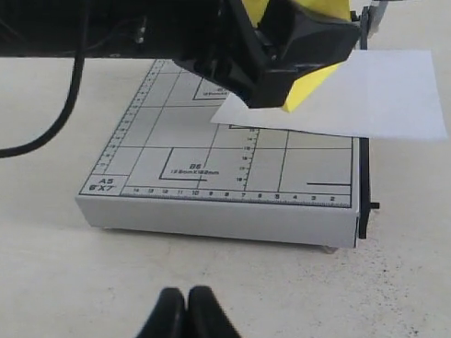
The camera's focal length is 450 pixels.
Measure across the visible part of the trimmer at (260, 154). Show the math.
Physical size ~ 18.0 cm
Edge pixels: (107, 142), (364, 163)
Size in pixels = sqrt((364 - 107)**2 + (163 - 142)**2) = 258 px
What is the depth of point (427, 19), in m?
0.436
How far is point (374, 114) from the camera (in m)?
0.298
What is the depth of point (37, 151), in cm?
42.2
